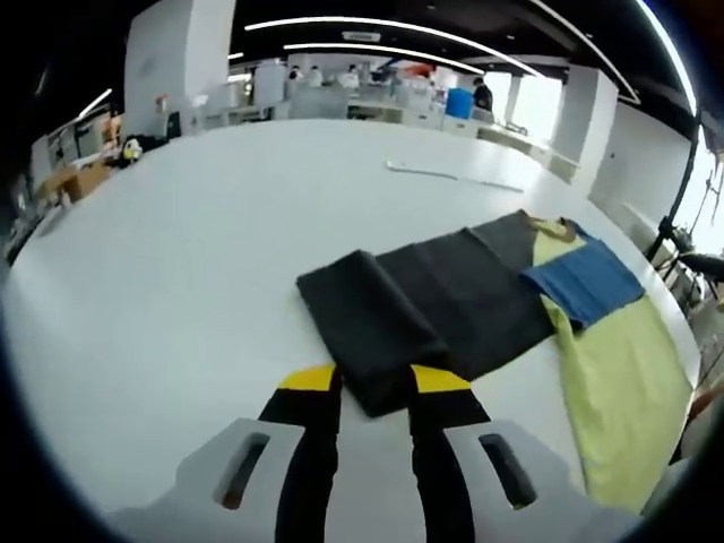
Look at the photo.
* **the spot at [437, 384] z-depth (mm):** 86
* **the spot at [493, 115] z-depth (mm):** 2780
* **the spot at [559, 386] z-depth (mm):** 116
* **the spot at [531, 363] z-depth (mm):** 132
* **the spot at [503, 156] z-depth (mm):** 680
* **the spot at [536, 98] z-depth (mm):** 3462
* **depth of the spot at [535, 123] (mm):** 3726
